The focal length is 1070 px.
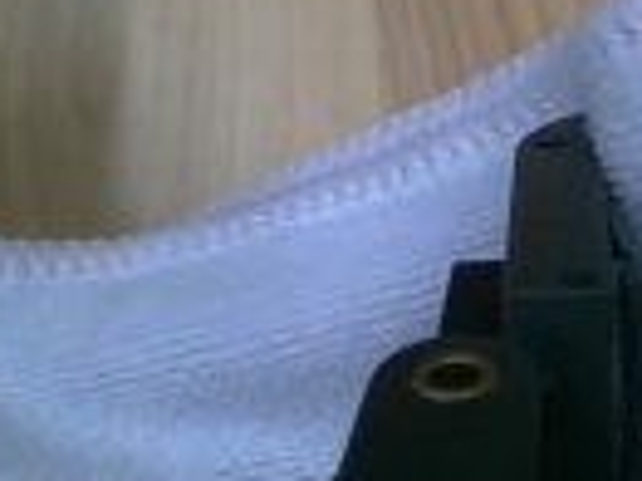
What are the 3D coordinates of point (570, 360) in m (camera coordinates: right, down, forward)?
(0.017, 0.008, 0.073)

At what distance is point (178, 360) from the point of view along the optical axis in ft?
0.429

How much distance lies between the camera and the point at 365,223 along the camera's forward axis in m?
0.129

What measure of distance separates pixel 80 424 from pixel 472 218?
0.049 metres

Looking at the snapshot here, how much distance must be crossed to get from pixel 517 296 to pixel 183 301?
0.217 ft

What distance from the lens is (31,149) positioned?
190 millimetres

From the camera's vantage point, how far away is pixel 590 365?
7.3 cm

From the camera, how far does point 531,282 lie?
75mm

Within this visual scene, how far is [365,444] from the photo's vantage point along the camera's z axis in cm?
6.6

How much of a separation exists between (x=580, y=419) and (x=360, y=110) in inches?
4.41

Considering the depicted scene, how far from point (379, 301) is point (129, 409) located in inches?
1.17

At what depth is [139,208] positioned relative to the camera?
182 millimetres

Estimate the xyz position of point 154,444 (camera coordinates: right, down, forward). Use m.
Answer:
(-0.017, 0.022, 0.127)

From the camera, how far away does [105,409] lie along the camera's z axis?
13.0cm

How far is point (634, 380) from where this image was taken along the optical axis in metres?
0.081

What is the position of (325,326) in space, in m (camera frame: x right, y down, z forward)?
(0.001, 0.010, 0.130)
